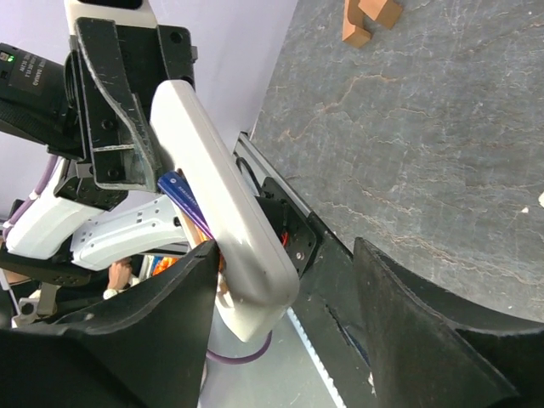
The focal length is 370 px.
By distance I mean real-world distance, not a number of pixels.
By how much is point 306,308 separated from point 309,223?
107mm

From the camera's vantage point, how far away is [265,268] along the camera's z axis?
13.5cm

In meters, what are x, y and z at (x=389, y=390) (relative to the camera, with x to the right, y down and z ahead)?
(0.031, 0.049, 0.095)

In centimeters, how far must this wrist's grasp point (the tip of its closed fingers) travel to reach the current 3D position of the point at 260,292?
2.4

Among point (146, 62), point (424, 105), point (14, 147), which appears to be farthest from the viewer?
point (14, 147)

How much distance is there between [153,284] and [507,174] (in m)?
0.261

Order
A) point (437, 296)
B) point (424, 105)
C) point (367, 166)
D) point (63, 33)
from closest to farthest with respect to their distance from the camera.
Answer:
point (437, 296), point (424, 105), point (367, 166), point (63, 33)

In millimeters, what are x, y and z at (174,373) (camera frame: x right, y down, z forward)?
(-24, 42, 92)

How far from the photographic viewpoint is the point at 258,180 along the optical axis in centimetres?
65.3

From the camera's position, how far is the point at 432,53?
1.126 ft

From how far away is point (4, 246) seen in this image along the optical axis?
48.5cm

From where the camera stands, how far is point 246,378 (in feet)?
1.826

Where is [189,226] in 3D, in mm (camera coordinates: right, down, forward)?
(-38, 11, 173)

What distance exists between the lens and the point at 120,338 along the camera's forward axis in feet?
0.208

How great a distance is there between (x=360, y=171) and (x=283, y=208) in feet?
0.469

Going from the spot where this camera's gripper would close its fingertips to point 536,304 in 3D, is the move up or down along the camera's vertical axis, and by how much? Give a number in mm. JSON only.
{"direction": "down", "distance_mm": 47}

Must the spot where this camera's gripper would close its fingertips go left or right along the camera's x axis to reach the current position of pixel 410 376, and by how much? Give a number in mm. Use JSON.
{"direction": "right", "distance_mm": 24}

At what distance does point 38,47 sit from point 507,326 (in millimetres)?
735

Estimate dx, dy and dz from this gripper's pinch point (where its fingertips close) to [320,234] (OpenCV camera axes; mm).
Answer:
(55, 20, 306)

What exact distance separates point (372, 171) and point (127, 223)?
32.2 cm

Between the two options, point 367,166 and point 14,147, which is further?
point 14,147

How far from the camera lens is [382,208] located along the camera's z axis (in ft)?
1.199

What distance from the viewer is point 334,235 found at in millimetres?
433

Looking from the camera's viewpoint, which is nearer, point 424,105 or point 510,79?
point 510,79

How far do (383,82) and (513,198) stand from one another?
20.3cm

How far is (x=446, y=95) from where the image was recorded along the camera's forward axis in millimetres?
319
